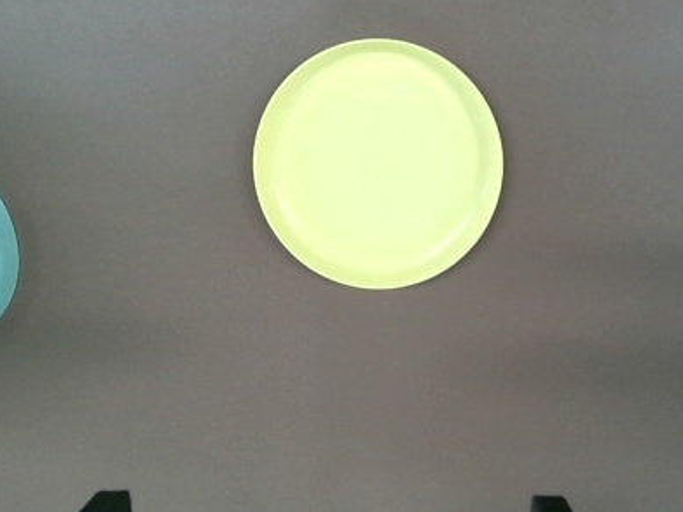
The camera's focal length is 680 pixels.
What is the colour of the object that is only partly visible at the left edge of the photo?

The object at the left edge is light blue.

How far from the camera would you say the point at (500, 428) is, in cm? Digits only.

55.7

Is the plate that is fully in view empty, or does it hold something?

Empty

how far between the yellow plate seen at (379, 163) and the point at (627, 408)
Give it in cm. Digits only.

28.5

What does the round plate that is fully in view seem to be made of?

Apparently smooth plastic

